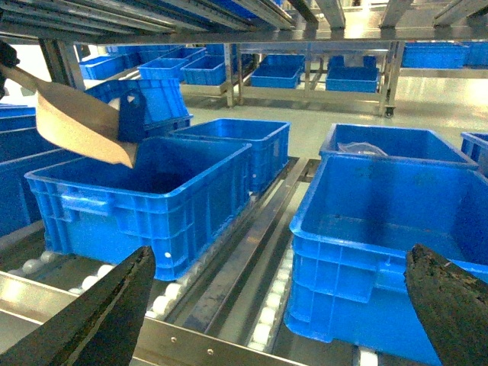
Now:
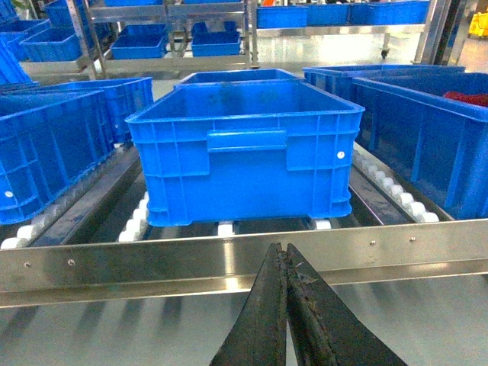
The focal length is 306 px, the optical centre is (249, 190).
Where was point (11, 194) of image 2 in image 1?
[169, 255]
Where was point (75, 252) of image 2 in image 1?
[218, 345]
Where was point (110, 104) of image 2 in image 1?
[254, 155]
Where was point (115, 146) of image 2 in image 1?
[250, 194]
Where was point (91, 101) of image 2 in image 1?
[241, 156]
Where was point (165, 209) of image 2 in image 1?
[308, 320]
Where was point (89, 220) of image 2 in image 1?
[228, 300]
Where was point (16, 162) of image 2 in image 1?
[179, 226]
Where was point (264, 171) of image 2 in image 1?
hidden
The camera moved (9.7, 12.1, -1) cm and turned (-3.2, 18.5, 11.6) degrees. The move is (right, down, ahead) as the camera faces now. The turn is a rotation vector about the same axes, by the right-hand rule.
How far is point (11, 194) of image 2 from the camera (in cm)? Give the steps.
Match in image 1: (169, 255)
Lens distortion: small
With the camera's turn undone = (169, 255) rotated by (3.2, -18.5, -11.6) degrees = (68, 273)
Shift in y = 273 - 194 = 79 px
Pixels from centre = 273 - 190 = 83 px
Depth = (focal length * move down - pixels from centre * move ahead) / shift = (306 * 12.1 - 83 * (-1)) / 79 = (3702.6 - (-83)) / 79 = 3785.6 / 79 = 47.9 cm
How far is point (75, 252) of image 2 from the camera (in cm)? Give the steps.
Match in image 1: (218, 345)
Lens distortion: small
With the camera's turn undone = (218, 345) rotated by (3.2, -18.5, -11.6) degrees = (147, 348)
Shift in y = 348 - 252 = 96 px
Pixels from centre = 348 - 190 = 158 px
Depth = (focal length * move down - pixels from centre * move ahead) / shift = (306 * 12.1 - 158 * (-1)) / 96 = (3702.6 - (-158)) / 96 = 3860.6 / 96 = 40.2 cm
